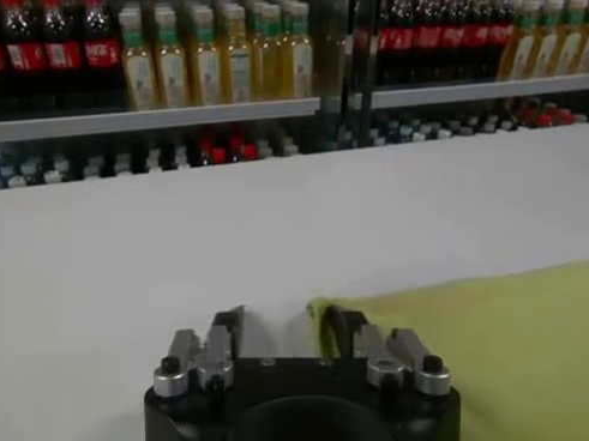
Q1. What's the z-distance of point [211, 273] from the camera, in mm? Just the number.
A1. 263

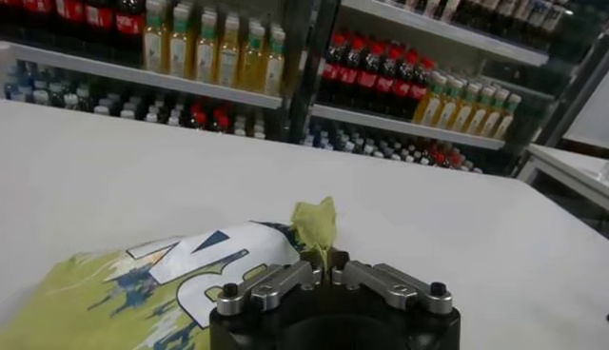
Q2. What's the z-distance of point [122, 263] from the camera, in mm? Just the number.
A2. 261

